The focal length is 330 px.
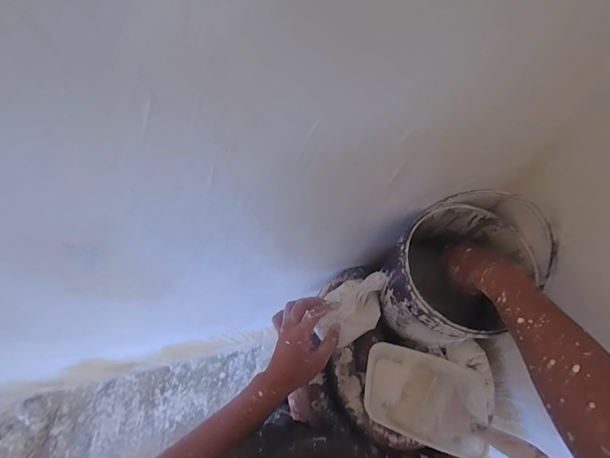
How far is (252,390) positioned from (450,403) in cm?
29.4

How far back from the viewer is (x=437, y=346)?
22.96 inches

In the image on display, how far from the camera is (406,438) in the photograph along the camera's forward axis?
1.645 ft

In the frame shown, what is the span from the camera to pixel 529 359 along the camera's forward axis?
33.7 cm

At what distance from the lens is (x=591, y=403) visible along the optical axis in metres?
0.274

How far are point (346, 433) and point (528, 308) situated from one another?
33.5 centimetres

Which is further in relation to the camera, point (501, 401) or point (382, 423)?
point (501, 401)

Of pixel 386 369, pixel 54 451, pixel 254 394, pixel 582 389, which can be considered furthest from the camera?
pixel 54 451

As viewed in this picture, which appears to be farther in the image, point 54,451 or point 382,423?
point 54,451

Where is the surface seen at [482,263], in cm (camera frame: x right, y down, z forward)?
(22.6, 4.3, 42.1)

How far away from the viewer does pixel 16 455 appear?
1231 mm

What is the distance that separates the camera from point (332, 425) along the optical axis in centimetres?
51.7

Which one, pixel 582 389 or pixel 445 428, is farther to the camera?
pixel 445 428

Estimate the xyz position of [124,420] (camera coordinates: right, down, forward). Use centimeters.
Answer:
(-70.6, 74.6, 129.0)

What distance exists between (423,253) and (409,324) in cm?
14.1

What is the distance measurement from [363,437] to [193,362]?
3.354 feet

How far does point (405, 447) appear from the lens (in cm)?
50.2

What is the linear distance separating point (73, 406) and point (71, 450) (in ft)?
0.492

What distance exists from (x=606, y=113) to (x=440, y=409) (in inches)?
25.95

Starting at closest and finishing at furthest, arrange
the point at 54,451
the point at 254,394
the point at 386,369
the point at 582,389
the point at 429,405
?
1. the point at 582,389
2. the point at 254,394
3. the point at 429,405
4. the point at 386,369
5. the point at 54,451

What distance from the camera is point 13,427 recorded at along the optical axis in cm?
126.4

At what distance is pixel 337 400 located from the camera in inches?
21.35

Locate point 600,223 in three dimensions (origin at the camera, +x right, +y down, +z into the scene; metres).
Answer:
(0.496, -0.009, 0.556)
